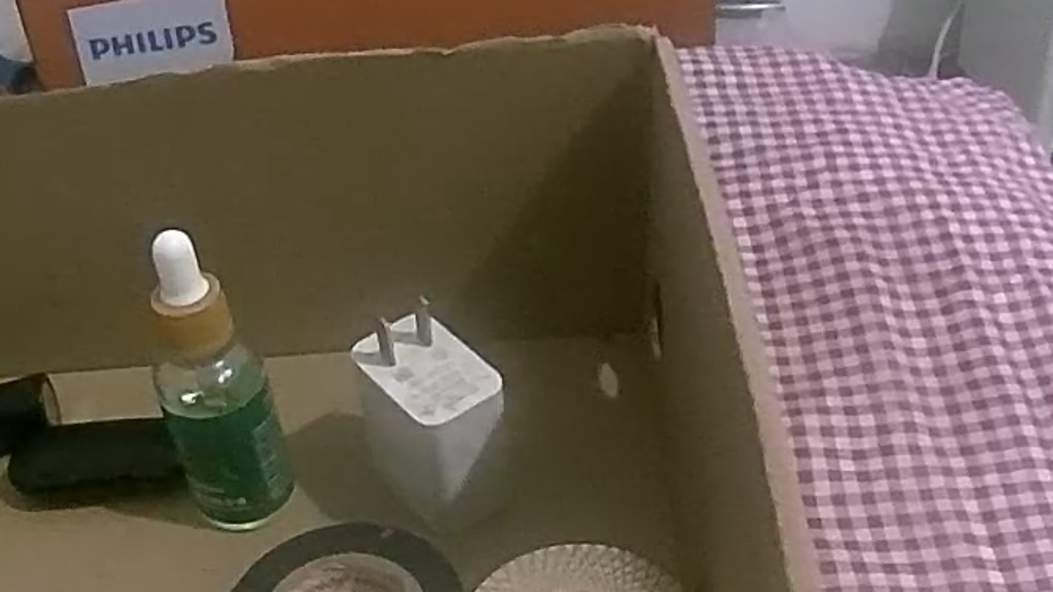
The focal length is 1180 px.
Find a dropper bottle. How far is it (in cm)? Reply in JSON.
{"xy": [214, 392], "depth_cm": 31.6}
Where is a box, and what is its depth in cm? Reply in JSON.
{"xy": [537, 186], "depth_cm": 35.1}
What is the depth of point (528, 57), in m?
0.323
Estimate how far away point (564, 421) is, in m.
0.364
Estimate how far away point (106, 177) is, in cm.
36.0
